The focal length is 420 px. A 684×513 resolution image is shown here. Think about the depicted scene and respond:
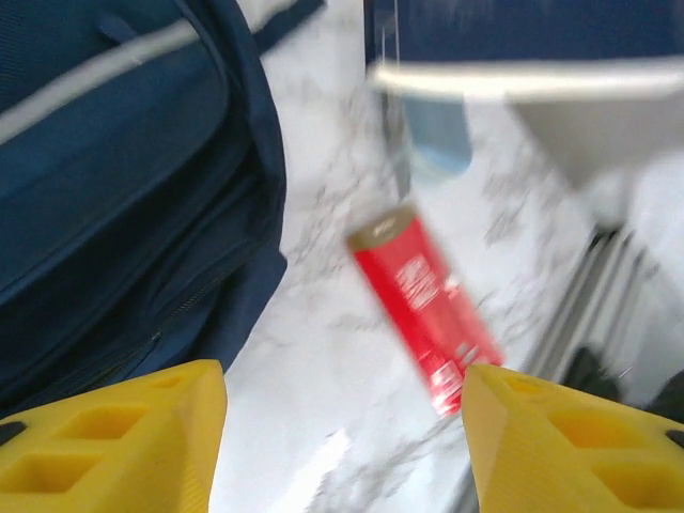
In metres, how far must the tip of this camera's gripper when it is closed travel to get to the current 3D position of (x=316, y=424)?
0.200

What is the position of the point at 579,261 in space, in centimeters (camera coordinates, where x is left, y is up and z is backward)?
(-28.3, -0.8, -49.1)

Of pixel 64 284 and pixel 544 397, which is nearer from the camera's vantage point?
pixel 544 397

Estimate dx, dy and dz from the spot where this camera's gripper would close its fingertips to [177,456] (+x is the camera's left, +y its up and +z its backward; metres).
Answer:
(0.029, -0.005, 0.025)

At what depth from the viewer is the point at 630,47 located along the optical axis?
0.516ft

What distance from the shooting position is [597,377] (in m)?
0.424

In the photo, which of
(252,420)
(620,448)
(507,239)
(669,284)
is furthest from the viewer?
(669,284)

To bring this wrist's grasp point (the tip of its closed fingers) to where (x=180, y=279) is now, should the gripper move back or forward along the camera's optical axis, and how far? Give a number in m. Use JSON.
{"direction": "forward", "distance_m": 0.091}

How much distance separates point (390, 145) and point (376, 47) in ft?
0.746

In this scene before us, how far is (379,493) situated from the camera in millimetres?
283

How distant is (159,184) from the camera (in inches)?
7.74

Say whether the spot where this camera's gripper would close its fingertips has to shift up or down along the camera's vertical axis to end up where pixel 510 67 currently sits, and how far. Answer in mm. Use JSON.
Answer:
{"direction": "up", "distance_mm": 99}

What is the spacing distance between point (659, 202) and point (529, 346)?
11.40 inches

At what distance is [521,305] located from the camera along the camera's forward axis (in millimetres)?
412

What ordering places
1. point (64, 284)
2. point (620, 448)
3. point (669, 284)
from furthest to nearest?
point (669, 284) → point (64, 284) → point (620, 448)

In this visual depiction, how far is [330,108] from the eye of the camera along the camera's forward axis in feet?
1.198

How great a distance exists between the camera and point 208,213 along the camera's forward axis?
21.2 centimetres

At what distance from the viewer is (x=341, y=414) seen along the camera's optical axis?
11.27 inches

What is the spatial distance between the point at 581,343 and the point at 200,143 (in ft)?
1.419

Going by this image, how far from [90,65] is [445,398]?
31.4 centimetres

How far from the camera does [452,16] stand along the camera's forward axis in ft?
0.505

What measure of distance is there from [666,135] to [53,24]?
1.885 ft

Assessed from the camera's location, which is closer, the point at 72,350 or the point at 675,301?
the point at 72,350

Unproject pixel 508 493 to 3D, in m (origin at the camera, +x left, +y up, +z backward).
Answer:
(-0.029, -0.041, -0.071)

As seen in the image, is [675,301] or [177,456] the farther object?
[675,301]

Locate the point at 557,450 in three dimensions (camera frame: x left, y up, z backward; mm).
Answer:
(-31, -28, -59)

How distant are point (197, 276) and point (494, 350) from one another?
281 mm
